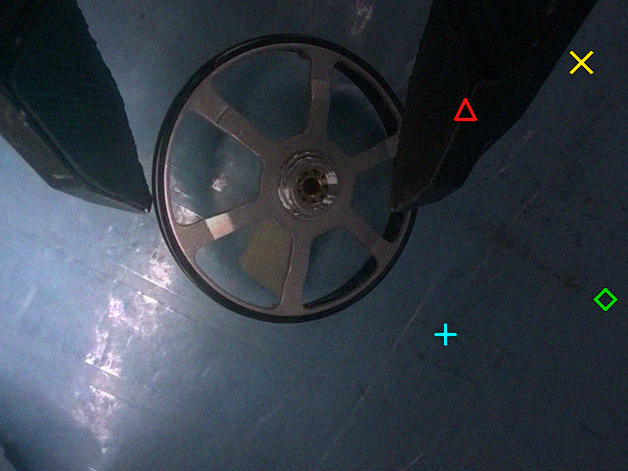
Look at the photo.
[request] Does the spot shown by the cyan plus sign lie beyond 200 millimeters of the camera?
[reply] No.
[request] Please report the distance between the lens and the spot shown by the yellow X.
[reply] 153 millimeters.
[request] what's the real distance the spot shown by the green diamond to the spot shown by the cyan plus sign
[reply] 76 millimeters.
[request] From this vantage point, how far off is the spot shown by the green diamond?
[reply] 168 millimeters.
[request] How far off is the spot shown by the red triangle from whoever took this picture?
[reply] 62 millimeters.
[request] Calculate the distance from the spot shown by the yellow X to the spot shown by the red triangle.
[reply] 133 millimeters.
